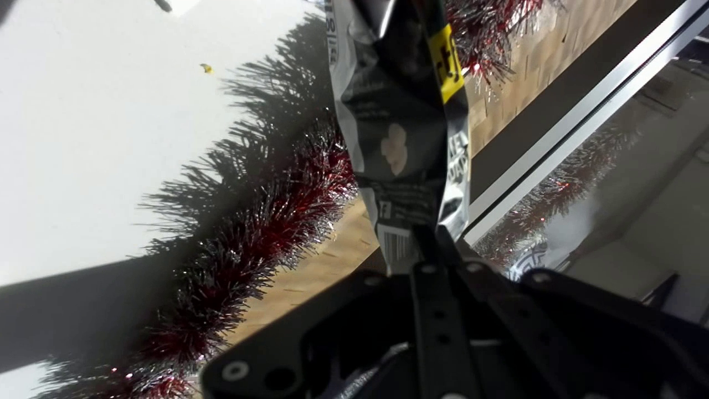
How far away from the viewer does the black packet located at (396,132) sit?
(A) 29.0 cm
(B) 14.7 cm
B
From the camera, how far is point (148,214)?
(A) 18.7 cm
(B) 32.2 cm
B
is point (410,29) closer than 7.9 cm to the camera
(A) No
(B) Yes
A
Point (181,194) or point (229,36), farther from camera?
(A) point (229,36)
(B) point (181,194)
B
